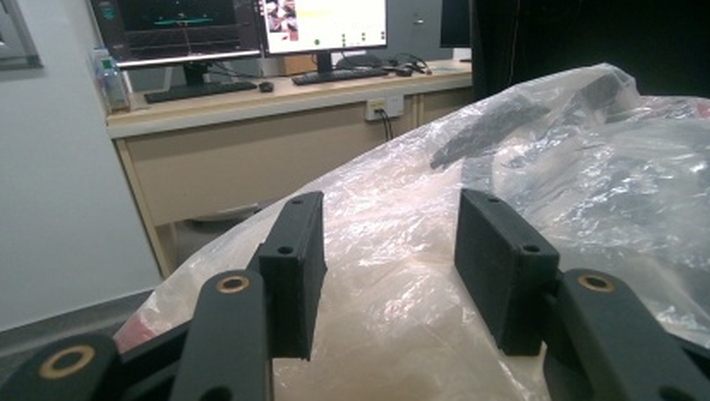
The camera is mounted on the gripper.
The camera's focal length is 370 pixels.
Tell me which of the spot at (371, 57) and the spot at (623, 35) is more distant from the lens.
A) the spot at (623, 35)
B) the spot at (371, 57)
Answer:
B
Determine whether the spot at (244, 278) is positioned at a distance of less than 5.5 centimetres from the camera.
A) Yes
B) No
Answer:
B
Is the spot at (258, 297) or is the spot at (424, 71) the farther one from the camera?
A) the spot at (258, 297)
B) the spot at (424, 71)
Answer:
B
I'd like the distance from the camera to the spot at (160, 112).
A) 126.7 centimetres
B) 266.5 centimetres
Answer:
A
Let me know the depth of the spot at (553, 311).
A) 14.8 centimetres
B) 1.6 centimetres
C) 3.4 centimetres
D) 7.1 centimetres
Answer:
D
